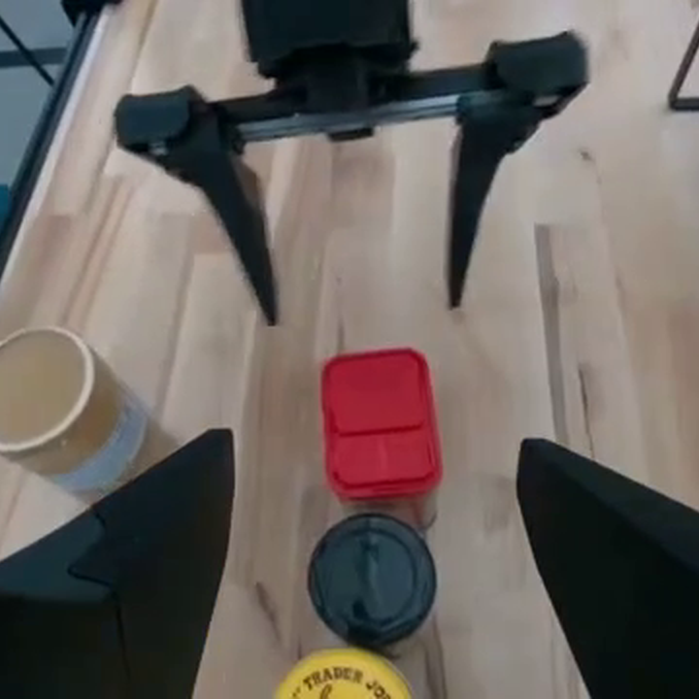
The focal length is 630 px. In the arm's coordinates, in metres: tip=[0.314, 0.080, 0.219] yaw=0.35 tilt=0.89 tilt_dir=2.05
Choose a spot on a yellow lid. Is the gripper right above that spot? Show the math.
Yellow lid: at (350, 670)
Going straight down, the gripper lands at: (409, 585)
Gap right in the picture ≈ -0.020 m
Gap up in the picture ≈ -0.026 m
Picture right, in the arm's axes = (cos(yaw), sin(yaw)) = (cos(0.35), sin(0.35)) = (0.939, 0.343)
Picture up, in the arm's axes = (-sin(yaw), cos(yaw)) = (-0.343, 0.939)
Move = gap right · picture right + gap up · picture up = -0.020 · (0.939, 0.343) + (-0.026) · (-0.343, 0.939) = (-0.010, -0.031) m
Goal = tip + move = (0.314, 0.080) + (-0.010, -0.031) = (0.304, 0.049) m
Distance to move = √((-0.010)² + (-0.031)²) = 0.033 m
Lined up (within 0.02 m)? 0.033 ≥ 0.02, so no
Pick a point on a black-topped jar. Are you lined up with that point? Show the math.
Black-topped jar: at (371, 564)
Going straight down, the gripper lands at: (409, 585)
Gap right in the picture ≈ -0.013 m
Gap up in the picture ≈ 0.008 m
Picture right, in the arm's axes = (cos(yaw), sin(yaw)) = (cos(0.35), sin(0.35)) = (0.939, 0.343)
Picture up, in the arm's axes = (-sin(yaw), cos(yaw)) = (-0.343, 0.939)
Move = gap right · picture right + gap up · picture up = -0.013 · (0.939, 0.343) + 0.008 · (-0.343, 0.939) = (-0.015, 0.003) m
Goal = tip + move = (0.314, 0.080) + (-0.015, 0.003) = (0.299, 0.083) m
Distance to move = √((-0.015)² + 0.003²) = 0.015 m
Lined up (within 0.02 m)? 0.015 < 0.02, so yes
